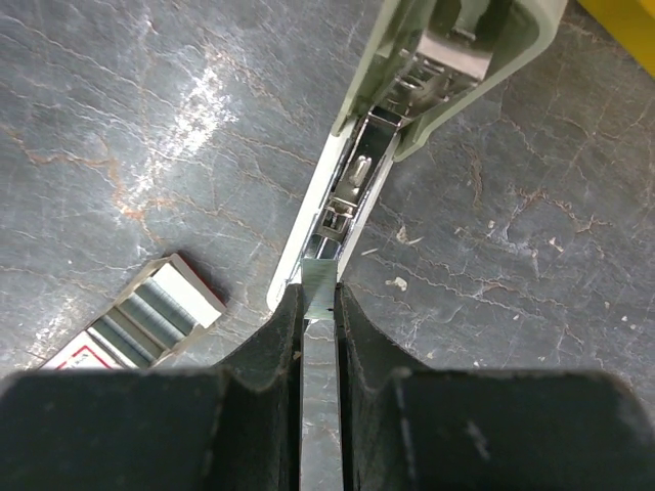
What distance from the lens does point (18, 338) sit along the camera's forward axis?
218 mm

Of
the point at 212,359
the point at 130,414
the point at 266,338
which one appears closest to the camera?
the point at 130,414

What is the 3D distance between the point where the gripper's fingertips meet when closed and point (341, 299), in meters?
0.023

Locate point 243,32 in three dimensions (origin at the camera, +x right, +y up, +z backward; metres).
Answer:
(-0.034, 0.089, -0.165)

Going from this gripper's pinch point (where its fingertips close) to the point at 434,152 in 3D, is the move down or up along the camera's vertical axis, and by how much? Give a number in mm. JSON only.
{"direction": "up", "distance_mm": 60}

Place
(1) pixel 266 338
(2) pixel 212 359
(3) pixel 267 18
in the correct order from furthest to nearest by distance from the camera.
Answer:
(2) pixel 212 359 → (3) pixel 267 18 → (1) pixel 266 338

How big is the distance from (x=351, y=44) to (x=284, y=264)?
0.102 m

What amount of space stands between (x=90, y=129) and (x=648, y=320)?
28.8 cm

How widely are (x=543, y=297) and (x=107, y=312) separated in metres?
0.223

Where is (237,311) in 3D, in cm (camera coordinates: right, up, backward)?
(-4.6, -3.4, -20.9)

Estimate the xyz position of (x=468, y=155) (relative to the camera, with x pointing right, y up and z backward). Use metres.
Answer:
(0.064, 0.040, -0.179)

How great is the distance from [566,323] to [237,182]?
0.593ft

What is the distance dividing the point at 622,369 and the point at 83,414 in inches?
10.30

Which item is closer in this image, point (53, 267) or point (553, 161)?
point (553, 161)

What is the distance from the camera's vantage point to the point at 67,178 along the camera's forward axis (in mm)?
187

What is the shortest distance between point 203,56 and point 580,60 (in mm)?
158

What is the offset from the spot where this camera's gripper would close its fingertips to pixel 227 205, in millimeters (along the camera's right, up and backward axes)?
(-44, 38, -40)

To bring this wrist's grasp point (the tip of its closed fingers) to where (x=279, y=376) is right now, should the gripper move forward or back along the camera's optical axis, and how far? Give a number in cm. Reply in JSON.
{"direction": "back", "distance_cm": 7.9}

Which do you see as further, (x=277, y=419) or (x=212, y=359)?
(x=212, y=359)

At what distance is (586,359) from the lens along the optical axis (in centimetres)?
21.2

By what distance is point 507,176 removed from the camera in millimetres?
181

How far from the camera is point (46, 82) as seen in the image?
0.173 m

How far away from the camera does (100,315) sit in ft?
0.689

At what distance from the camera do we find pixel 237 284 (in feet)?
0.667

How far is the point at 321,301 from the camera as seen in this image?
0.148m

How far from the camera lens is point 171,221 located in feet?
0.634

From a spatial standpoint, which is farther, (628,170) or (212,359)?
(212,359)
